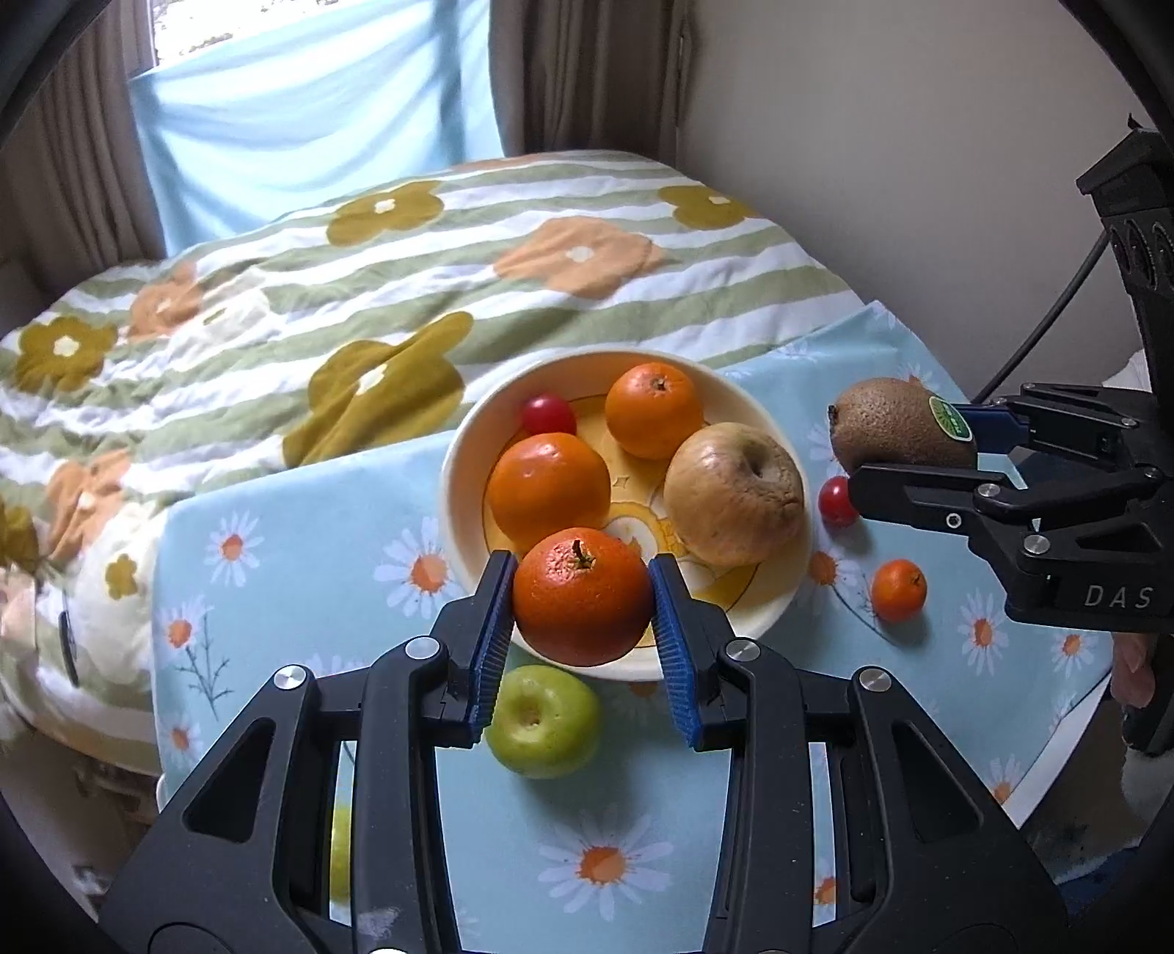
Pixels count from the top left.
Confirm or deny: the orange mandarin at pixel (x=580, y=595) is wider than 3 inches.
no
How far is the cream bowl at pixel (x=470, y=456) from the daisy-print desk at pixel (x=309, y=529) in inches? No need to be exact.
5 inches
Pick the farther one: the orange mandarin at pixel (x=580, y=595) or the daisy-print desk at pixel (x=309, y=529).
the daisy-print desk
